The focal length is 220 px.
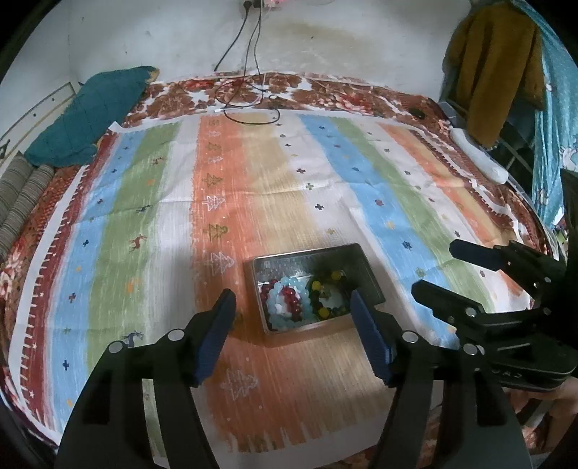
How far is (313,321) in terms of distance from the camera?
0.27m

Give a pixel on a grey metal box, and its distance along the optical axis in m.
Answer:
[307,253], 0.266 m

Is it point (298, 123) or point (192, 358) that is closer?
point (192, 358)

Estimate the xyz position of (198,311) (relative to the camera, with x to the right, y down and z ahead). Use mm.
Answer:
(-117, 91, 248)

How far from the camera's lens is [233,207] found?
1.229 feet

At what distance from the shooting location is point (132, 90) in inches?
22.00

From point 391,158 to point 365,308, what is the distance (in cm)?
61.6

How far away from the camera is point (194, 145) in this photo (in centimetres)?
47.8

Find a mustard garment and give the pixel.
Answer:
(495, 72)

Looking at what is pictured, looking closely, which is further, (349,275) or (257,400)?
(349,275)

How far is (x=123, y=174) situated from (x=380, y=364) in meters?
0.57

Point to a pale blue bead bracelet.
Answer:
(279, 309)

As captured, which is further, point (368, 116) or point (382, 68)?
point (382, 68)

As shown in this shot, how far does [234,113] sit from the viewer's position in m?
0.61

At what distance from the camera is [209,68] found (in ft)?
2.39

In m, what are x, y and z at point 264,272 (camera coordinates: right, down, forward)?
(-0.035, 0.042, 0.269)

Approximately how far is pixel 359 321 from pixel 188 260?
0.872ft

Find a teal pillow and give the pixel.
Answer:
(90, 115)

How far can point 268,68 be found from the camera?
798mm

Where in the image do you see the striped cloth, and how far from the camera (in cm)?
(253, 187), 41.5 cm

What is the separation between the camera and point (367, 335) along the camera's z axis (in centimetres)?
8.6

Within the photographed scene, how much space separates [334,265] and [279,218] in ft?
0.42
